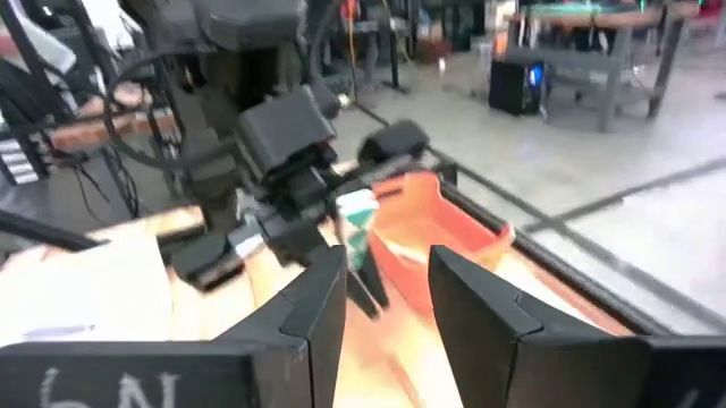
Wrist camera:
Judging by eye, the spot at <31, 153> is one hundred forty-four centimetres from the camera.
Seen from the camera, the spot at <550, 274> lies at a depth of forty-six centimetres.
The spot at <19, 154> and the spot at <352, 115> sit about two hundred ninety-three centimetres from each other.
